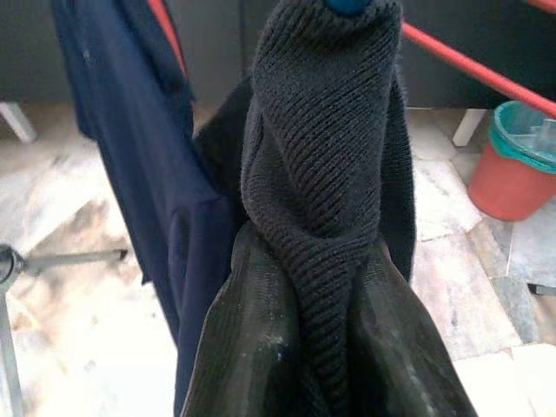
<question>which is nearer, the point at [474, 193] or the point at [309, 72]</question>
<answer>Pretty sure it's the point at [309, 72].</answer>
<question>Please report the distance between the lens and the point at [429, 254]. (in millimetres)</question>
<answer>Its depth is about 950 millimeters.</answer>
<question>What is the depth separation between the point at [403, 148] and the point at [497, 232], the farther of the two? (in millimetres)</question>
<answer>Around 918 millimeters, I think.</answer>
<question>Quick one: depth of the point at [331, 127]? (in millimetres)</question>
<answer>Maybe 63 millimeters.</answer>
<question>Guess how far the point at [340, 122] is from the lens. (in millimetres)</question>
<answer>Maybe 63 millimeters.</answer>
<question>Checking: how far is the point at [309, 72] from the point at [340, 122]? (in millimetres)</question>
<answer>My estimate is 11 millimeters.</answer>
